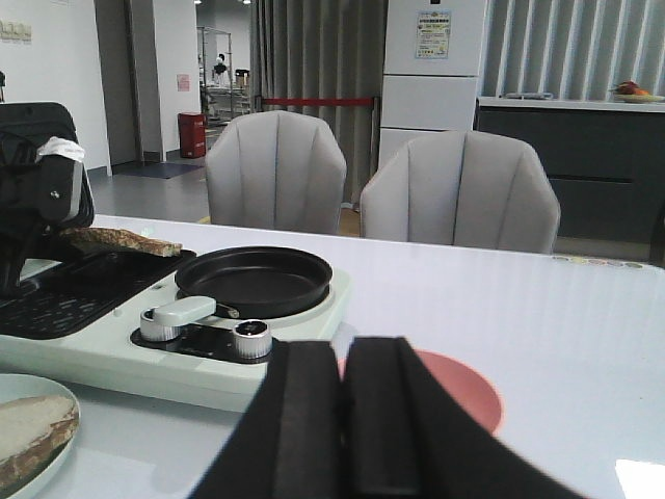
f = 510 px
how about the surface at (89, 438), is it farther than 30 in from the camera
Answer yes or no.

No

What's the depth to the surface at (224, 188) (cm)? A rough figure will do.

176 cm

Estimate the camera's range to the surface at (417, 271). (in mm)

778 mm

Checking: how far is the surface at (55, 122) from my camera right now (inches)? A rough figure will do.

25 in

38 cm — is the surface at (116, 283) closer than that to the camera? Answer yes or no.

No

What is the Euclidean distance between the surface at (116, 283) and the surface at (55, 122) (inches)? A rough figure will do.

9 in

